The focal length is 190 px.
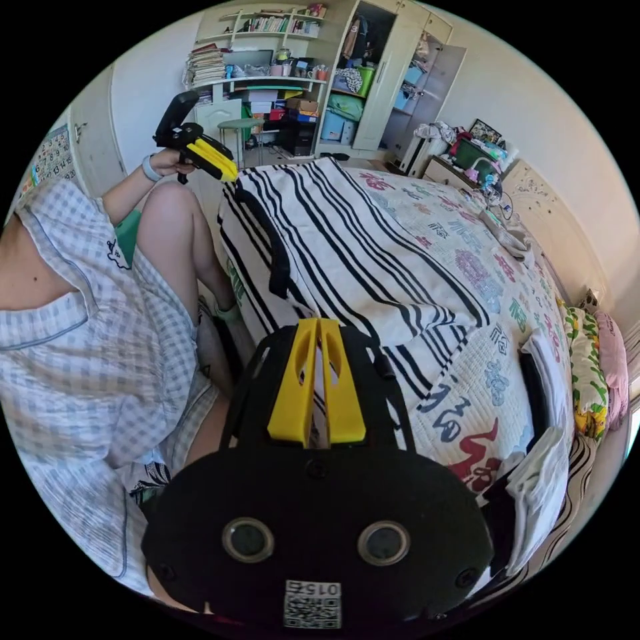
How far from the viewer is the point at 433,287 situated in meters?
0.319

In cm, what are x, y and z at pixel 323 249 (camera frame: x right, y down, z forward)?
(0.5, -13.3, 30.9)

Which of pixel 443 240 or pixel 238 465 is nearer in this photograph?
pixel 238 465

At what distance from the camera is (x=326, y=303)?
0.881 feet

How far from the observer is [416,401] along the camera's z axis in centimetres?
22.6

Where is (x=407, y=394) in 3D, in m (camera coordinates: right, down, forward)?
(0.118, 0.093, 0.228)

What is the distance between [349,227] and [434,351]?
0.282 metres

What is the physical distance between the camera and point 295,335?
103 millimetres

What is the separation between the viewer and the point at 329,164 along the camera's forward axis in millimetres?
424

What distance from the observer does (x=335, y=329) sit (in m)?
0.108

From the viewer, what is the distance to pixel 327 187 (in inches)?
15.48

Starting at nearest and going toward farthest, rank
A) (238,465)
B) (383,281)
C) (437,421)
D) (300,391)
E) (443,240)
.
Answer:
(238,465) < (300,391) < (437,421) < (383,281) < (443,240)

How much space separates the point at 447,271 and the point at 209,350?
0.692 metres

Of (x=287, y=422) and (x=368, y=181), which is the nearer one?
(x=287, y=422)

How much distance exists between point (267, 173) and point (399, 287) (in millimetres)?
413

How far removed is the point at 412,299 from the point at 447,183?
1.870 m

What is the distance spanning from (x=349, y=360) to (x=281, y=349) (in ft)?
0.114

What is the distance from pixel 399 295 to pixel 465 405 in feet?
0.714

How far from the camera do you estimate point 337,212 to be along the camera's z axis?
35.8 cm

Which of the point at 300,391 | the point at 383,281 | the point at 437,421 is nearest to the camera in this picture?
the point at 300,391

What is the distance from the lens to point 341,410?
66mm

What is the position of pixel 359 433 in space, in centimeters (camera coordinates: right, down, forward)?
(1.3, 3.8, 5.8)

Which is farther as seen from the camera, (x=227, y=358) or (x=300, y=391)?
(x=227, y=358)
